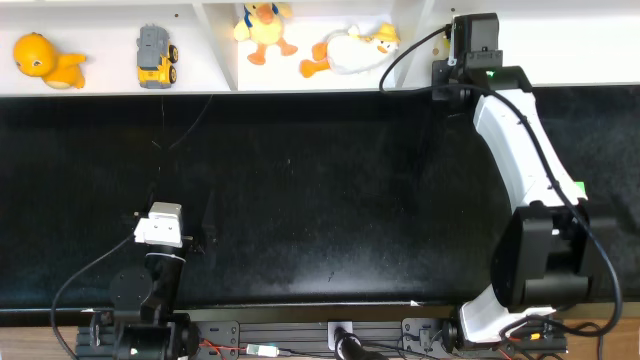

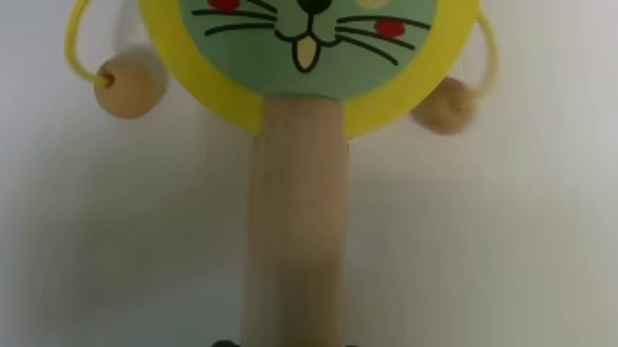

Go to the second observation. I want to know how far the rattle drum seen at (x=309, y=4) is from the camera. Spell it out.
nine centimetres
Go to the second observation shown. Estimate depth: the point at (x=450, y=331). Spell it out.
twelve centimetres
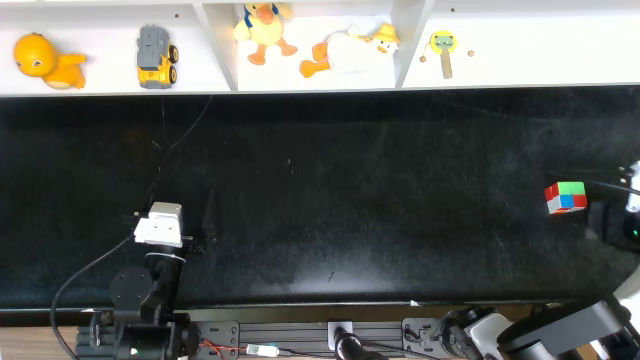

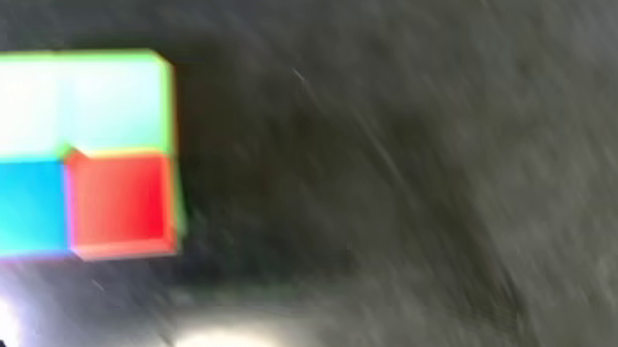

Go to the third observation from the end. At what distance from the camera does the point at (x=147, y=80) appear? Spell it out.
eleven centimetres
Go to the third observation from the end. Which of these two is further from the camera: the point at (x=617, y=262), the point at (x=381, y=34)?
the point at (x=617, y=262)
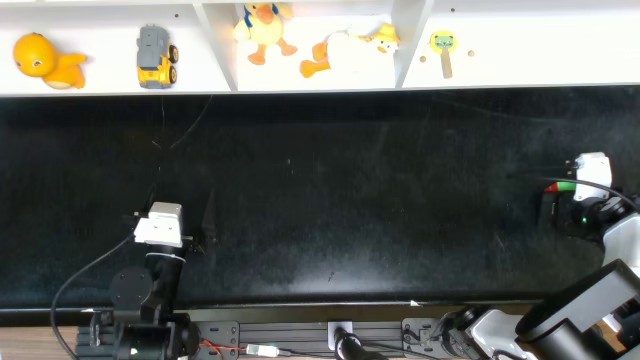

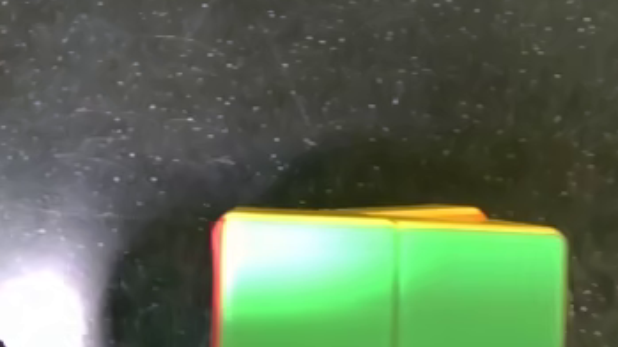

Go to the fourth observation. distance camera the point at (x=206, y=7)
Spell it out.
twenty centimetres
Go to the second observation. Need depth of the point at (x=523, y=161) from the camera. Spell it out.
thirteen centimetres
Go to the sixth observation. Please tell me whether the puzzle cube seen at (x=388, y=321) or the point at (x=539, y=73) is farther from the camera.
the point at (x=539, y=73)
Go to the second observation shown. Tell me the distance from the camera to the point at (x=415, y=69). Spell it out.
nine centimetres
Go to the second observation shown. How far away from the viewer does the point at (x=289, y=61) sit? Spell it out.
nine centimetres
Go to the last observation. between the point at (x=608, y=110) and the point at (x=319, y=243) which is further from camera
the point at (x=608, y=110)
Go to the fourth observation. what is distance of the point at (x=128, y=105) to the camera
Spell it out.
fourteen centimetres
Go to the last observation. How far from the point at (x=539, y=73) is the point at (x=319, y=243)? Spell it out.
eight centimetres
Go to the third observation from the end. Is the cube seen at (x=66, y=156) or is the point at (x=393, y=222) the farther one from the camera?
the point at (x=393, y=222)
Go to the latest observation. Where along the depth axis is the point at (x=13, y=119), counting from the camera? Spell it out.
thirteen centimetres
